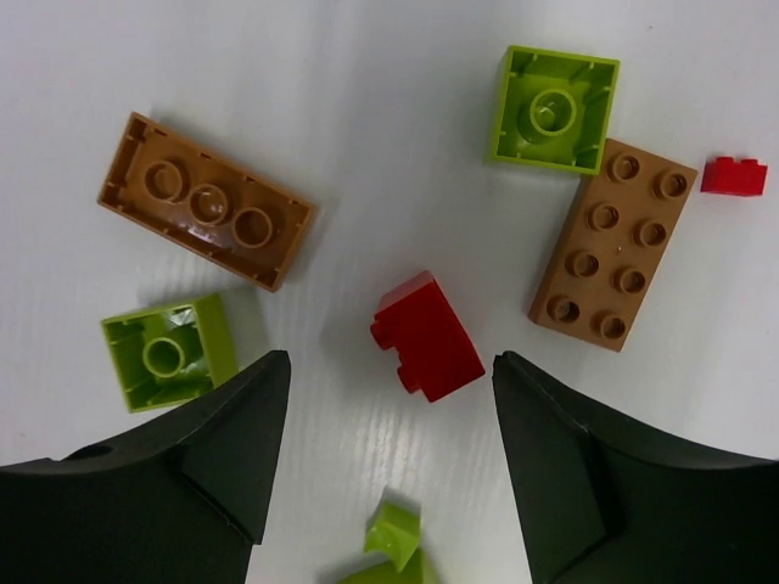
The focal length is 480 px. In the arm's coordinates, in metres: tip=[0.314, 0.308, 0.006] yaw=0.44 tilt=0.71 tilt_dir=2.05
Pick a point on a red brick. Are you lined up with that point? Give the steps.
Red brick: pixel (425, 333)
Going straight down, the gripper lands at: (389, 367)
Gap right in the image ≈ 0.011 m
Gap up in the image ≈ 0.012 m
Image right, in the arm's axes = (cos(yaw), sin(yaw)) = (cos(0.44), sin(0.44)) = (0.905, 0.426)
Image up, in the arm's axes = (-sin(yaw), cos(yaw)) = (-0.426, 0.905)
Move = gap right × image right + gap up × image up = 0.011 × (0.905, 0.426) + 0.012 × (-0.426, 0.905) = (0.005, 0.016) m
New position = tip + move = (0.314, 0.308) + (0.005, 0.016) = (0.319, 0.324) m
Length of the move = √(0.005² + 0.016²) = 0.017 m
Lined up (within 0.02 m)? 0.017 < 0.02, so yes
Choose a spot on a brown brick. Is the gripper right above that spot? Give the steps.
Brown brick: pixel (614, 245)
Going straight down, the gripper lands at: (389, 367)
Gap right in the image ≈ 0.072 m
Gap up in the image ≈ 0.038 m
Image right, in the arm's axes = (cos(yaw), sin(yaw)) = (cos(0.44), sin(0.44)) = (0.905, 0.426)
Image up, in the arm's axes = (-sin(yaw), cos(yaw)) = (-0.426, 0.905)
Move = gap right × image right + gap up × image up = 0.072 × (0.905, 0.426) + 0.038 × (-0.426, 0.905) = (0.049, 0.065) m
New position = tip + move = (0.314, 0.308) + (0.049, 0.065) = (0.363, 0.373) m
Length of the move = √(0.049² + 0.065²) = 0.081 m
Lined up (within 0.02 m)? 0.081 ≥ 0.02, so no
